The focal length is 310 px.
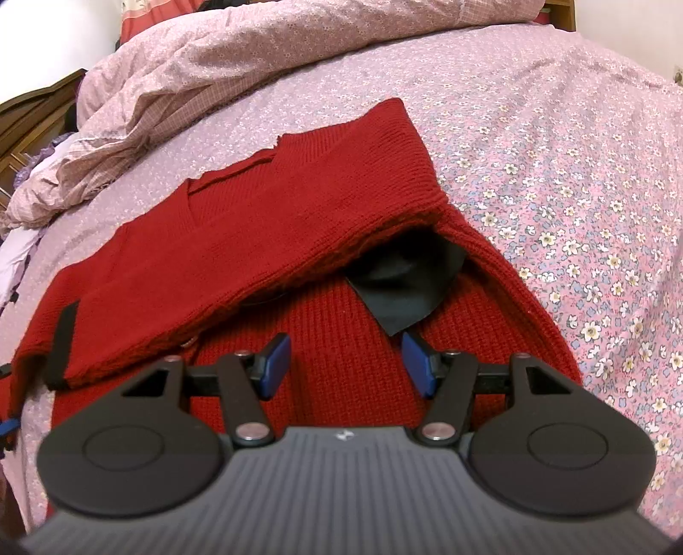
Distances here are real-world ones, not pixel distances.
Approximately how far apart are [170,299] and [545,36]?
2.498 feet

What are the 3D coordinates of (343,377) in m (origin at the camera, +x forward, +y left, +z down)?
(0.157, 0.002, 0.060)

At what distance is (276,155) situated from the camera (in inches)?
12.73

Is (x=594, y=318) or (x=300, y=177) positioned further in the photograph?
(x=300, y=177)

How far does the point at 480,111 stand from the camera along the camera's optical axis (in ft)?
0.926

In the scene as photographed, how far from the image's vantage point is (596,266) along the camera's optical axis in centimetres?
15.0

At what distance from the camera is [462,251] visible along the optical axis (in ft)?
0.542

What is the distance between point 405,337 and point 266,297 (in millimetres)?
101

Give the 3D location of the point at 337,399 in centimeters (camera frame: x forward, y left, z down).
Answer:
(15.1, 0.5, 7.0)

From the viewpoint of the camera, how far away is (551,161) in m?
0.212

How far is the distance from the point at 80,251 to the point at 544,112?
685 millimetres

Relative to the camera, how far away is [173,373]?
76 mm

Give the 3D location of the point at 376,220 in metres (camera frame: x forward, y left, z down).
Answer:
(0.180, -0.017, -0.024)

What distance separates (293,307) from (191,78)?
1.931 ft

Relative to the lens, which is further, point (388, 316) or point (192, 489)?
point (388, 316)

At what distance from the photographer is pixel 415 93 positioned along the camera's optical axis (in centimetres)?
35.2

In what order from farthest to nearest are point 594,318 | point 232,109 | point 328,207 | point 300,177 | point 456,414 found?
point 232,109, point 300,177, point 328,207, point 594,318, point 456,414

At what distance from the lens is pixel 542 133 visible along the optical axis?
23.4 centimetres

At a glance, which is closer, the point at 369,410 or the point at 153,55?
the point at 369,410

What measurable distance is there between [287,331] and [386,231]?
0.270 ft

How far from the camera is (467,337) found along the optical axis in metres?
0.148

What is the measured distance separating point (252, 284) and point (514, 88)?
0.354 meters

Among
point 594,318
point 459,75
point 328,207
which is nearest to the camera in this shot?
point 594,318
